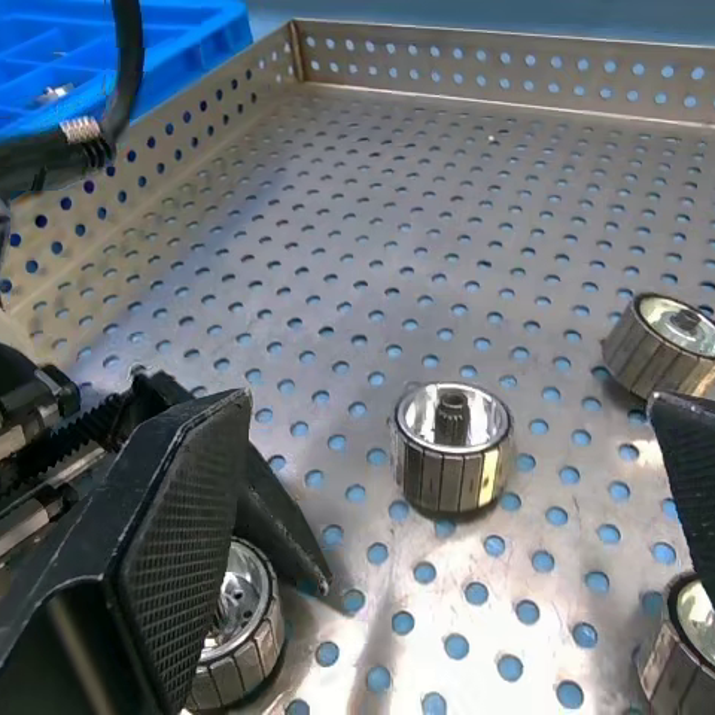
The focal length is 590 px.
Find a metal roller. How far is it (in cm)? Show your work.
Location: (453, 450)
Edges: (393, 448), (511, 448)
Size in pixels = 511 - 393 = 118 px
Actual size ≈ 3.4 cm
Depth = focal length * actual size / size in pixels = 590 * 3.4 / 118 = 17.0 cm
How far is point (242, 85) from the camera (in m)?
0.365
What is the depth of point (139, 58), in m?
0.120
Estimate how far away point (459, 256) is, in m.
0.266
